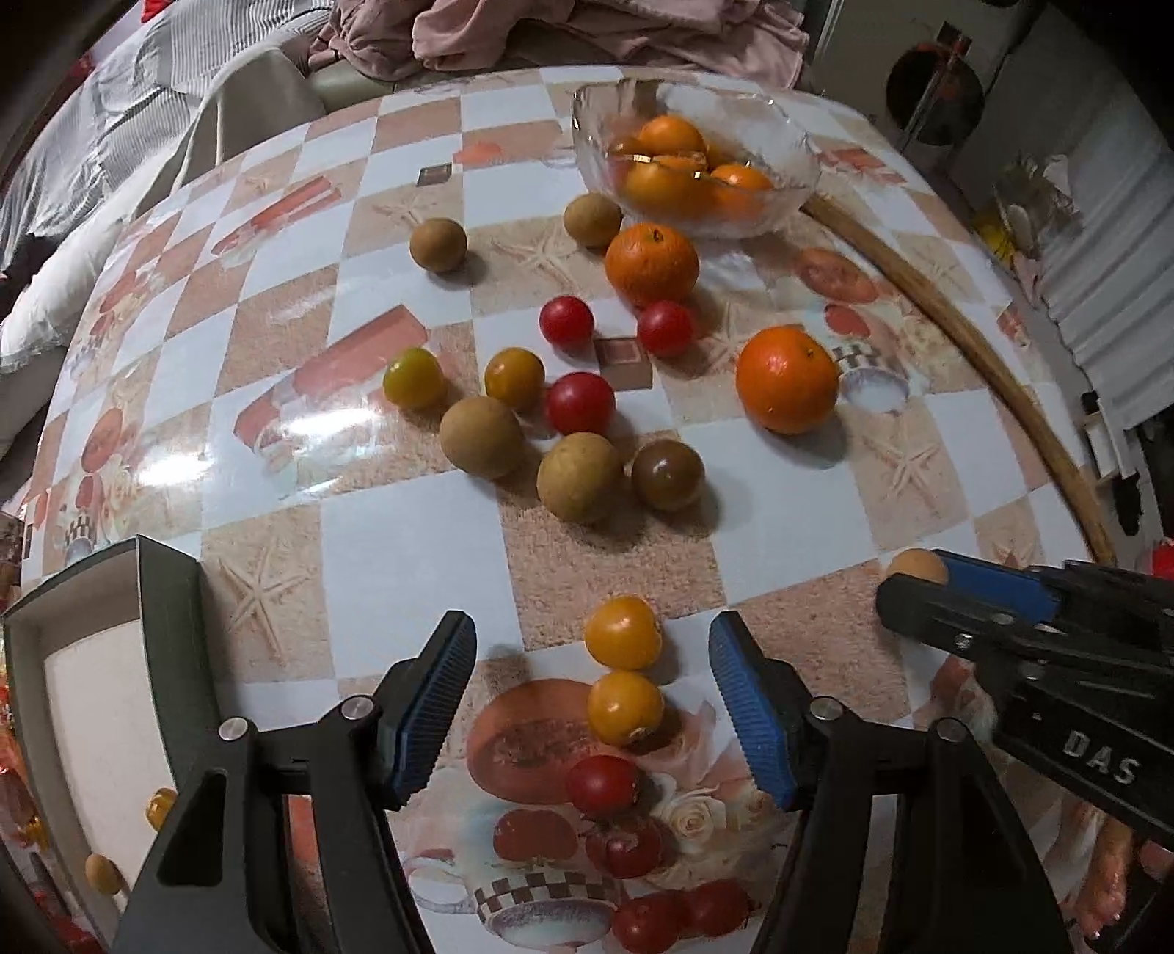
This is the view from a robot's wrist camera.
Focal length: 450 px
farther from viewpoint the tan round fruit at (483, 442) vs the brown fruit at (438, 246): The brown fruit
